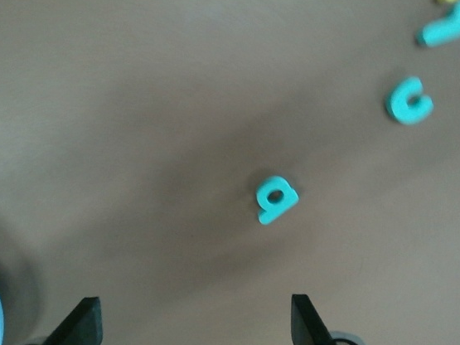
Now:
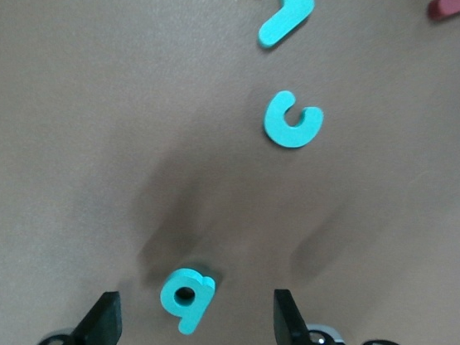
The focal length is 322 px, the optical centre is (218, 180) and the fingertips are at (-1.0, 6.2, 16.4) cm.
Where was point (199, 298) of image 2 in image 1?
[284, 201]
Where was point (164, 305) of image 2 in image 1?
[257, 197]
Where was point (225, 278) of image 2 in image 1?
[306, 193]
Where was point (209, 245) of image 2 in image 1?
[303, 167]
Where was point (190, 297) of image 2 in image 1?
[277, 199]
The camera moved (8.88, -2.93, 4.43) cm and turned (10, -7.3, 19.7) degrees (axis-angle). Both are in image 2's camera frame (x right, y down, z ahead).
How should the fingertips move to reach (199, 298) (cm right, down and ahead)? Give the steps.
Same point in image 1: (284, 201)
Lens distortion: small
Without the rotation = (284, 201) rotated by (-10, 7.3, -19.7) degrees = (343, 227)
Parallax in x = 343 - 199 = 144 px
Pixels from centre = 343 - 218 = 125 px
Depth = (focal length * move right - pixels from centre * move ahead) / parallax = (322 * 8.88 - 125 * 4.43) / 144 = (2859.36 - 553.75) / 144 = 2305.61 / 144 = 16.0 cm
Right of the camera = (x - centre x) * depth / focal length = (199 - 218) * 16.0 / 322 = -0.9 cm
Down from the camera = (y - centre y) * depth / focal length = (298 - 180) * 16.0 / 322 = 5.9 cm
Offset = (right, down, depth) - fingertips = (-0.9, 5.9, 16.0) - (-1.0, 6.2, 16.4) = (0.1, -0.3, -0.4) cm
Between the fingers? yes
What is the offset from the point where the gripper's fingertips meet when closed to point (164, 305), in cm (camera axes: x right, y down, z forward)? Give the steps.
Same point in image 1: (257, 197)
Lens distortion: small
Without the rotation = (257, 197) rotated by (-10, 7.3, -19.7) degrees = (314, 232)
Parallax in x = 314 - 164 = 150 px
Pixels from centre = 314 - 218 = 96 px
Depth = (focal length * move right - pixels from centre * move ahead) / parallax = (322 * 8.88 - 96 * 4.43) / 150 = (2859.36 - 425.28) / 150 = 2434.08 / 150 = 16.2 cm
Right of the camera = (x - centre x) * depth / focal length = (164 - 218) * 16.2 / 322 = -2.7 cm
Down from the camera = (y - centre y) * depth / focal length = (305 - 180) * 16.2 / 322 = 6.3 cm
Offset = (right, down, depth) - fingertips = (-2.7, 6.3, 16.2) - (-1.0, 6.2, 16.4) = (-1.7, 0.1, -0.2) cm
Between the fingers? yes
